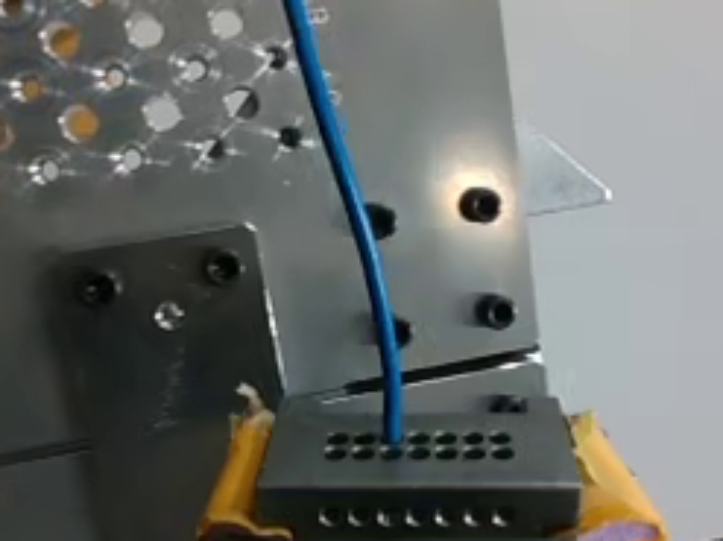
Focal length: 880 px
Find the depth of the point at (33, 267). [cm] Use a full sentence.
Measured from the camera, the point at (33, 267) is 22.5 centimetres away.
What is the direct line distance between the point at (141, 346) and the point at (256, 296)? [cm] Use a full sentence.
The segment joining the point at (141, 346) and the point at (256, 296) has a length of 3.1 centimetres.
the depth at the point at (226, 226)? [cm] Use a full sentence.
The point at (226, 226) lies at roughly 23.1 centimetres from the camera.
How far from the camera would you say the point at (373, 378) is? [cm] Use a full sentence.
The depth of the point at (373, 378) is 24.4 centimetres.
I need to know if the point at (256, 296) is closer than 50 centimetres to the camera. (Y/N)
Y
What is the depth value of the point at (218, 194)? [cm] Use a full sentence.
From the viewpoint of this photo, the point at (218, 194) is 23.1 centimetres away.
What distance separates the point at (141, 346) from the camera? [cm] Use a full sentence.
The point at (141, 346) lies at roughly 22.7 centimetres from the camera.
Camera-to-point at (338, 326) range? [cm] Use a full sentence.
In this image, the depth of the point at (338, 326) is roughly 24.0 centimetres.
